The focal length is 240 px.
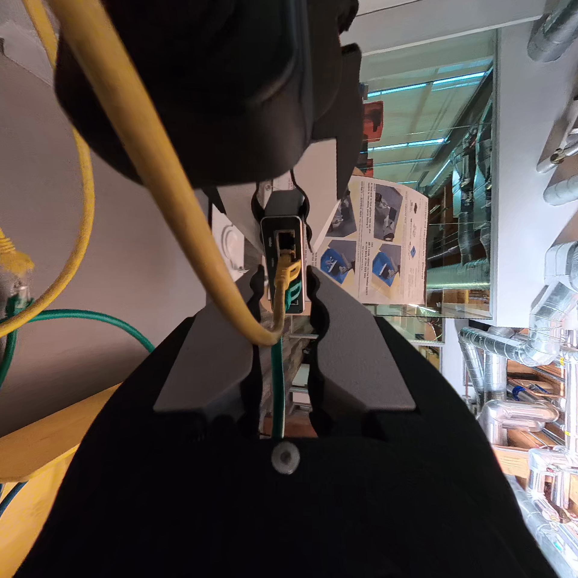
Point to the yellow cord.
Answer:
(283, 275)

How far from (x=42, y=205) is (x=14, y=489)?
0.275 metres

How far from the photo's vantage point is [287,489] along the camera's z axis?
46 mm

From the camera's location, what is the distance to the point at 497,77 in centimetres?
237.5

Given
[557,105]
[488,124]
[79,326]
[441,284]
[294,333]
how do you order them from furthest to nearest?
[441,284] > [294,333] > [488,124] > [557,105] > [79,326]

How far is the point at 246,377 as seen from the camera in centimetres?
7.2

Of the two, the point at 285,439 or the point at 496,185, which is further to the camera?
the point at 496,185

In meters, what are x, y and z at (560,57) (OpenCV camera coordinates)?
(2.518, -2.147, 2.248)

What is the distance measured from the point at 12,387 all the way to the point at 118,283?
149mm

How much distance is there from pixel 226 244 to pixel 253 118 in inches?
23.27

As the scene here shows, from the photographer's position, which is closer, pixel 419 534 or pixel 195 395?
pixel 419 534

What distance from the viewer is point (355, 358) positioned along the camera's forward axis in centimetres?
7.8

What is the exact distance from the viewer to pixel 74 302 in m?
0.285

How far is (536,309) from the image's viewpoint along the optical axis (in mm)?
2194

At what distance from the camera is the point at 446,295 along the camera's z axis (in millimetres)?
4932

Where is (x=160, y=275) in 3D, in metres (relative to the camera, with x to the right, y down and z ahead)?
(-0.219, -0.023, 0.412)

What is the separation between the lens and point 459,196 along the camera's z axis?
3.914m

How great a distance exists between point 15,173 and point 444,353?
174.70 inches
